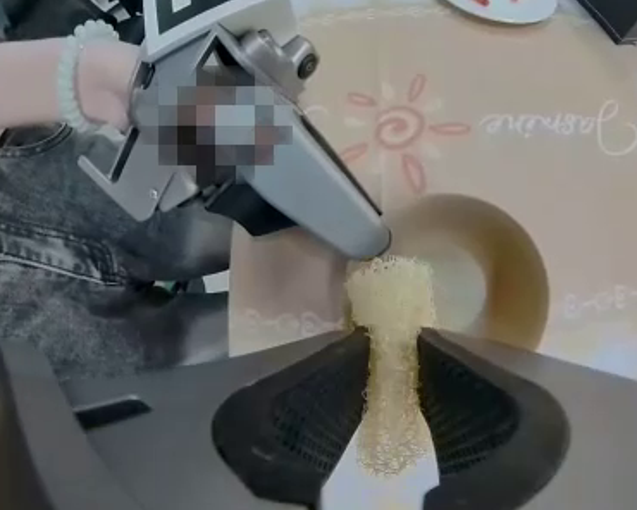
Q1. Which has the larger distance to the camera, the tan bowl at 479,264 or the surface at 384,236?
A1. The tan bowl at 479,264

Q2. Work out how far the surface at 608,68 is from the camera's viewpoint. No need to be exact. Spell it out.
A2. Twelve centimetres

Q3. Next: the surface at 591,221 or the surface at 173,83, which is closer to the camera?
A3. The surface at 173,83

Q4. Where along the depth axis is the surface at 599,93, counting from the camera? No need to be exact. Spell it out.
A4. Thirteen centimetres

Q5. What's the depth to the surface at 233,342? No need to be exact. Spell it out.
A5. Twenty-four centimetres

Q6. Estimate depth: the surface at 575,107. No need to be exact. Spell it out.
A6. Fourteen centimetres

